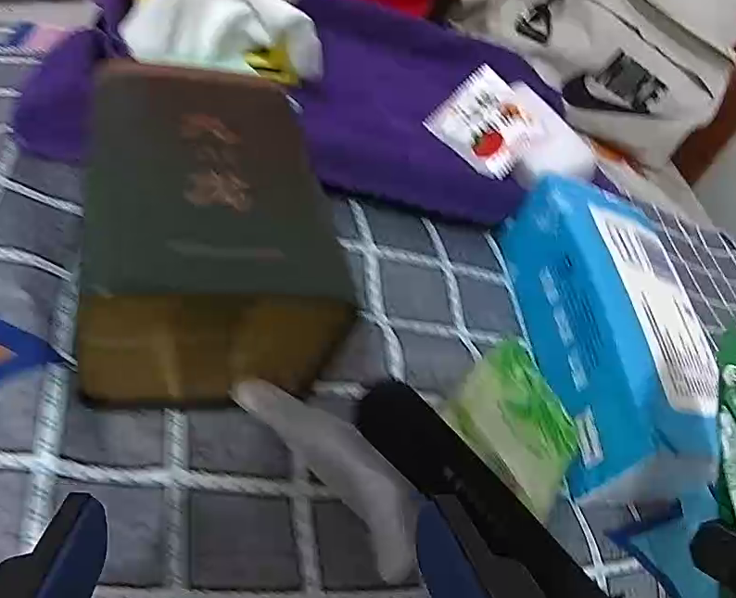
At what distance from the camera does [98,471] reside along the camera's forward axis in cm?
15.3

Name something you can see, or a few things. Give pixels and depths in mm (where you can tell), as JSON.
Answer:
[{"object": "purple towel", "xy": [390, 121], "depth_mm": 351}, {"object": "crumpled tissue", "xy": [336, 455]}, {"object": "light green packet", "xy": [516, 410], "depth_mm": 217}, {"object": "white glove", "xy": [215, 10], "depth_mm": 273}, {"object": "dark green box", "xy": [197, 214], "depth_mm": 152}, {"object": "small strawberry sachet", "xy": [484, 121], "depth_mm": 357}]

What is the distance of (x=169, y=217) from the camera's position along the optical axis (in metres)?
0.148

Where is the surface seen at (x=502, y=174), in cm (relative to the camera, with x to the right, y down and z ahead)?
(8.6, -7.8, 34.8)

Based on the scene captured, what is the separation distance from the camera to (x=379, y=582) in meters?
0.170

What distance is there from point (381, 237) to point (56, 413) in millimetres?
172

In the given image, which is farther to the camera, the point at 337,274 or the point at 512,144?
the point at 512,144

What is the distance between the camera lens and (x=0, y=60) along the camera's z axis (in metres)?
0.254

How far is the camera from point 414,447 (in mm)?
163

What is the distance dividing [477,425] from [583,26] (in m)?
0.407

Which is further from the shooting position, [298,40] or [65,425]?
[298,40]

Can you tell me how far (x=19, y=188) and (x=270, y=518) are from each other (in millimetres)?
167

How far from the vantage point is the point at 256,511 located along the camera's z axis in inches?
6.64

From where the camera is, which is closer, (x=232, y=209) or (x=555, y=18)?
(x=232, y=209)

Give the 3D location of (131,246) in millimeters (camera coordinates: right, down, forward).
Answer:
(-60, -14, 137)

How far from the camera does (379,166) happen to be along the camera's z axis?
10.67 inches

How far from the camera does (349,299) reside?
158 mm

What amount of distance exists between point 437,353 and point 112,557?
0.516 ft
